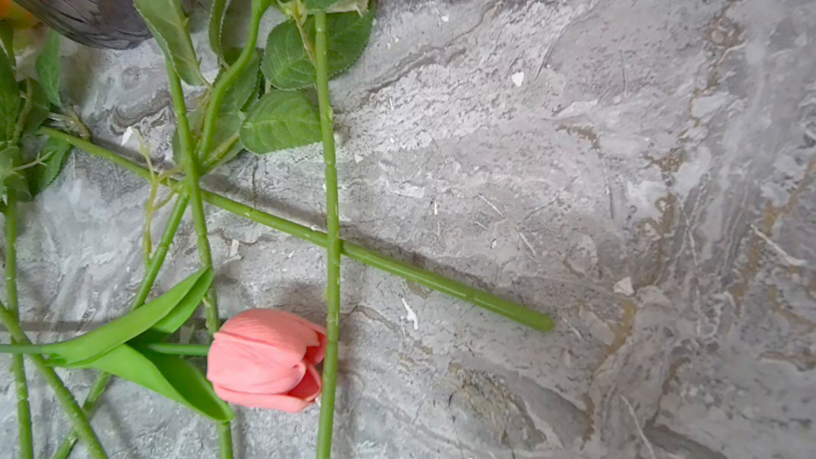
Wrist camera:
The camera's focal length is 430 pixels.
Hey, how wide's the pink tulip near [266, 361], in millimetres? Best guess: 42 millimetres.
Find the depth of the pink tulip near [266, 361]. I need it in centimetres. Estimated at 16.0 centimetres.
